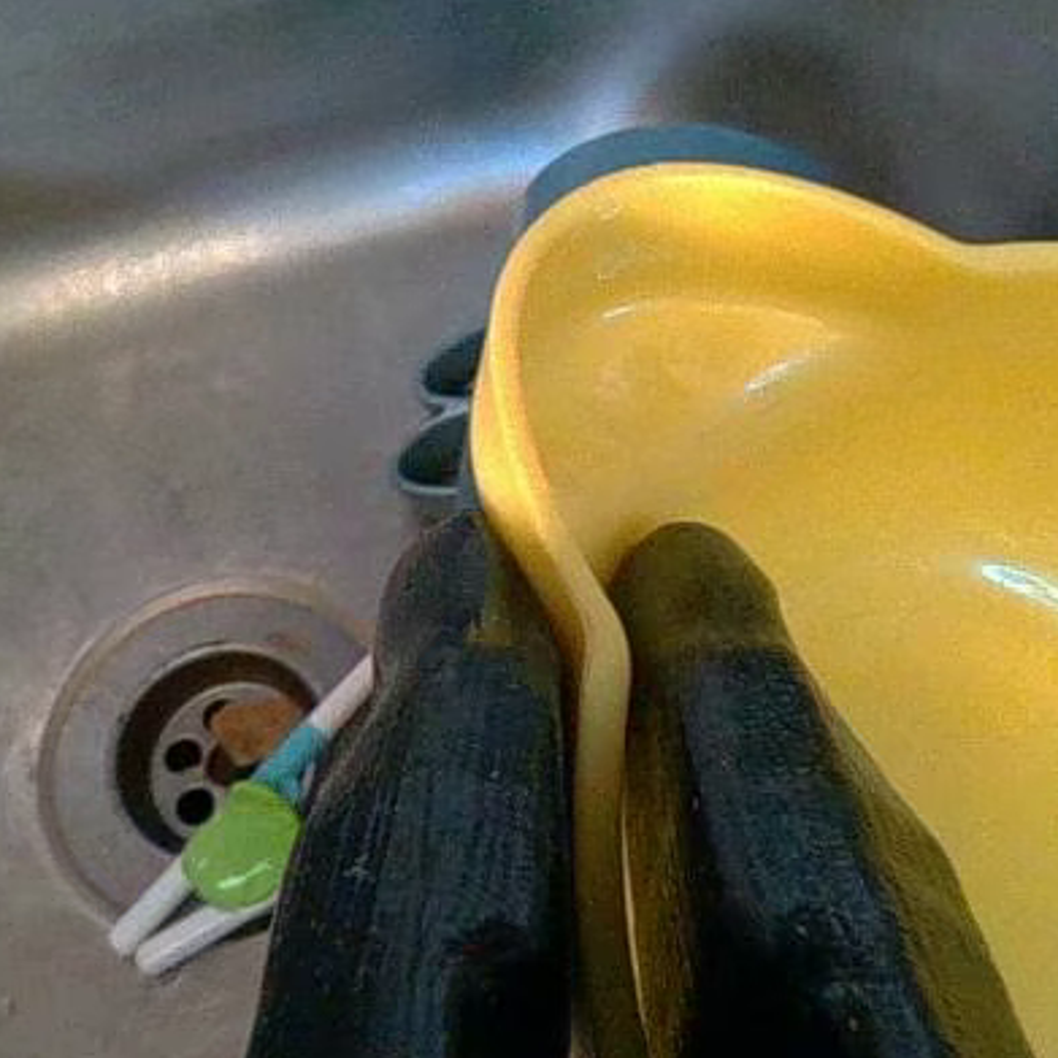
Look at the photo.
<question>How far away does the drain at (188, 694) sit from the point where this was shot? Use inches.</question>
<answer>~11 in</answer>
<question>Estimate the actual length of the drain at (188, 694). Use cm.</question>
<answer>~8 cm</answer>
